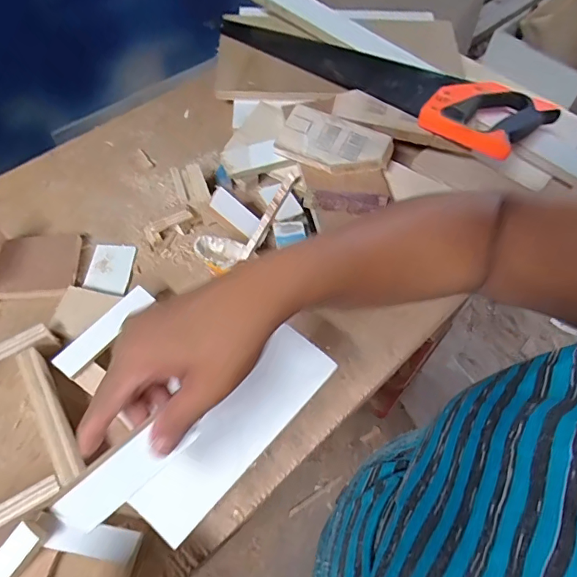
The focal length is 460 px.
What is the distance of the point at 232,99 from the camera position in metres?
0.68

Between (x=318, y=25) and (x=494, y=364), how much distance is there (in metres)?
1.08

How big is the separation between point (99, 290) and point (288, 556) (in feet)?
2.98

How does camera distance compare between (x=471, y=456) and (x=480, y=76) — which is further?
(x=480, y=76)

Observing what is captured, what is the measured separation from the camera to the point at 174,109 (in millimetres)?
686

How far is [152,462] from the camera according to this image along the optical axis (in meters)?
0.27

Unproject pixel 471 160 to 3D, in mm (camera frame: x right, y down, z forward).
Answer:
(251, -176, 630)

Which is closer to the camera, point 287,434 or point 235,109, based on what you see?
point 287,434

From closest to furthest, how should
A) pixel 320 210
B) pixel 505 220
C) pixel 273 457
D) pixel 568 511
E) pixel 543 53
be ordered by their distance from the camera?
pixel 568 511 < pixel 505 220 < pixel 273 457 < pixel 320 210 < pixel 543 53

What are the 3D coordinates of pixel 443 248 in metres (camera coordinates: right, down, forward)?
(0.106, -0.027, 0.312)

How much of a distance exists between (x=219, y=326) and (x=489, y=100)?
1.730 feet

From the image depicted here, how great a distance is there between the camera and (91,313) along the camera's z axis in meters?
0.49

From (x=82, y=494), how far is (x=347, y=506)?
0.21 meters

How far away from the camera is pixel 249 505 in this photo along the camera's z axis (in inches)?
16.63

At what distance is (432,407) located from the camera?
131.1cm

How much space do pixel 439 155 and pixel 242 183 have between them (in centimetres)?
27.3

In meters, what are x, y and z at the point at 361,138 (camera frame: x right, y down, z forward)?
(0.094, -0.191, 0.592)

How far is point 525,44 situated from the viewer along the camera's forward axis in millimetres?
1826

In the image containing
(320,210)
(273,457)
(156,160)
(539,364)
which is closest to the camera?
(539,364)

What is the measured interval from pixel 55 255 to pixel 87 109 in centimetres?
57.0

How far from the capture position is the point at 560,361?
0.26 meters

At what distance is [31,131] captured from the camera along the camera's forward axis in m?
0.94

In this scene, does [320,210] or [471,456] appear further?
[320,210]
